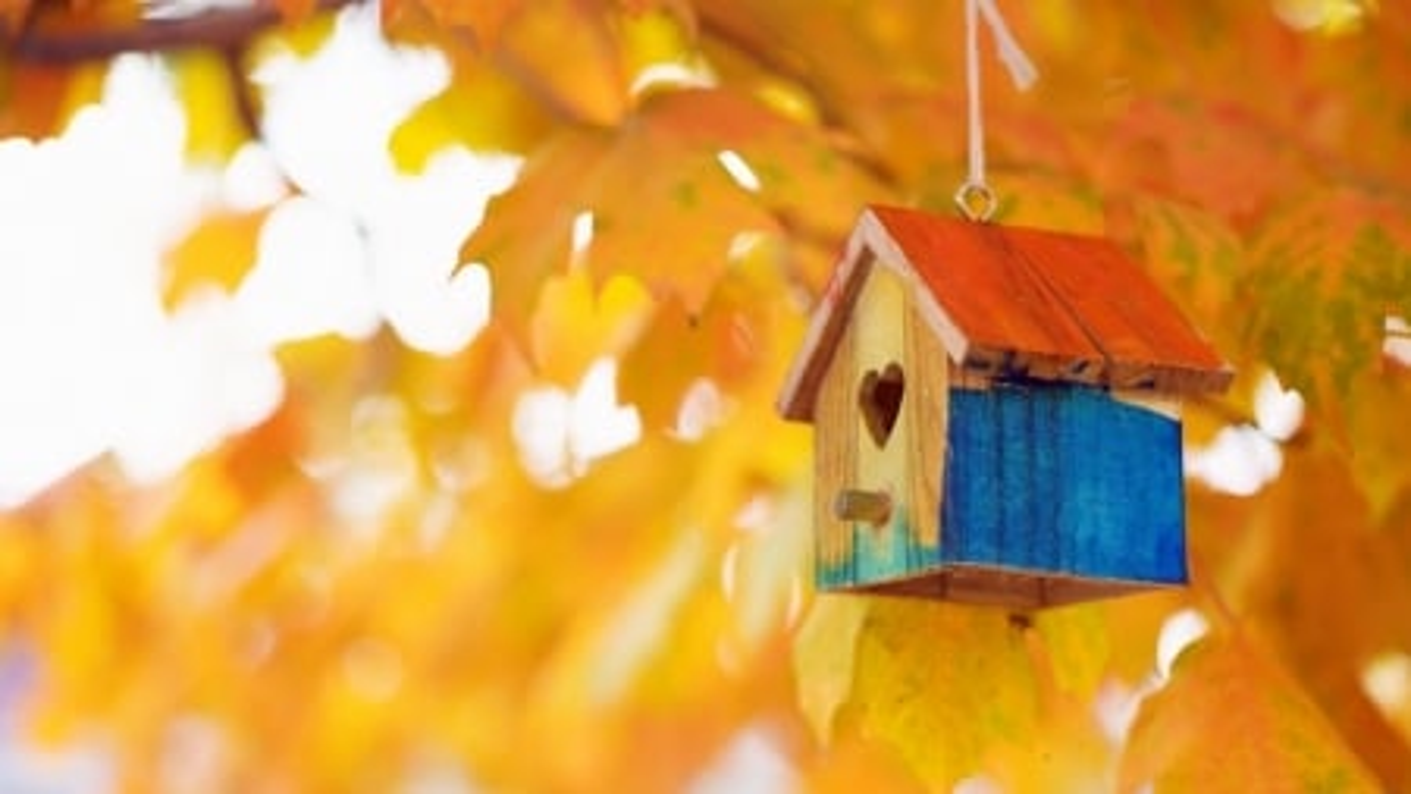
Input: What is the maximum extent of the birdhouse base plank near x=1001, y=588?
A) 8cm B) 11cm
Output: A
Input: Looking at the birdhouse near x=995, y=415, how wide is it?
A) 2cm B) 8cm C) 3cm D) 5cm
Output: B
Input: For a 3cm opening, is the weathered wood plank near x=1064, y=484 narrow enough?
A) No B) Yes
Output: A
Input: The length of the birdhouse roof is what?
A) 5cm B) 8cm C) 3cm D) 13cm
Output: B
